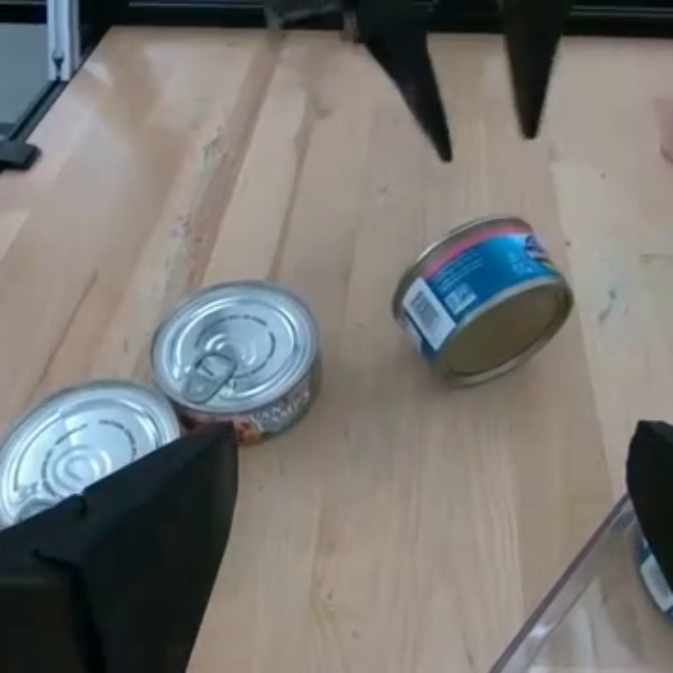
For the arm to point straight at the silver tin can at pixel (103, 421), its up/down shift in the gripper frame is 77 mm down.
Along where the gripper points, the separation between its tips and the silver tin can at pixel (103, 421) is 153 mm.
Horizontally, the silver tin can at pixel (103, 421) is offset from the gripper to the left.
